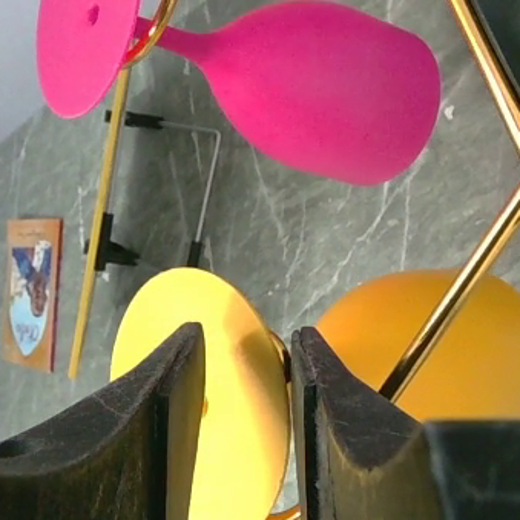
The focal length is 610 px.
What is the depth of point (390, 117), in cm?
27.2
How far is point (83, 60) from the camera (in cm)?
20.3
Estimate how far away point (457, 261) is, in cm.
40.9
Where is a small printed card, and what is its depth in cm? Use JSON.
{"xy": [32, 240], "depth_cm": 81.0}
